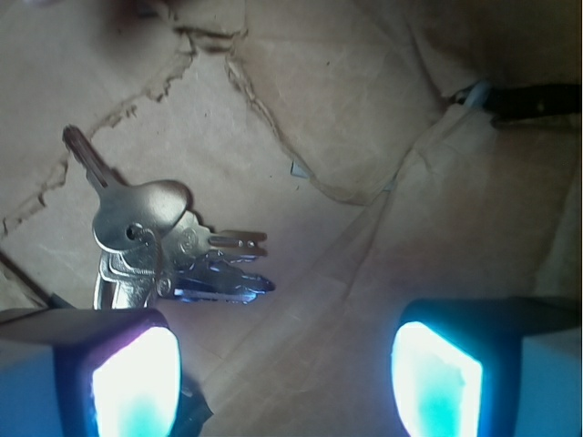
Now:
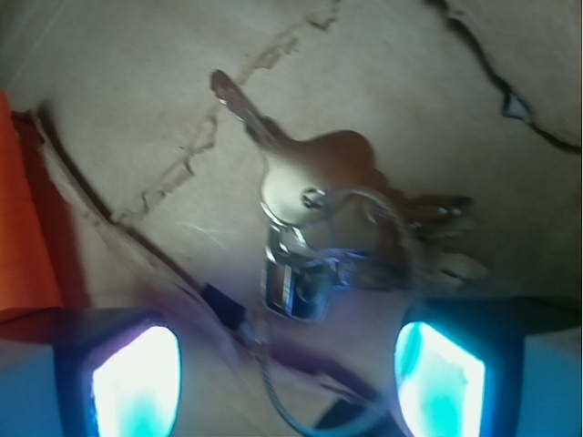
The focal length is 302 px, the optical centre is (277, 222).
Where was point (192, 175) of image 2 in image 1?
[44, 206]
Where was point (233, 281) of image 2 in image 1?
[75, 293]
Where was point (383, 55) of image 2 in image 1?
[202, 124]
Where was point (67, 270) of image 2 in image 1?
out of view
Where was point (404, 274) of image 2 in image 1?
[212, 290]
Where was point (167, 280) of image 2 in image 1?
[18, 291]
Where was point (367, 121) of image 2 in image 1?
[187, 173]
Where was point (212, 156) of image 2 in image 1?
[62, 192]
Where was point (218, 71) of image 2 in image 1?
[70, 126]
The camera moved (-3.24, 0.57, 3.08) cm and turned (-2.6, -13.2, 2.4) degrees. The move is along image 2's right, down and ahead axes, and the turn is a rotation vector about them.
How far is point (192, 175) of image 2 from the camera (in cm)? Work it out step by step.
Same point in image 1: (44, 206)
Lens distortion: too large to triangulate
Estimated depth ~ 8.4 cm
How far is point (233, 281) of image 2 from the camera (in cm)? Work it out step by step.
Same point in image 1: (75, 293)
Lens distortion: too large to triangulate
Estimated depth ~ 8.5 cm
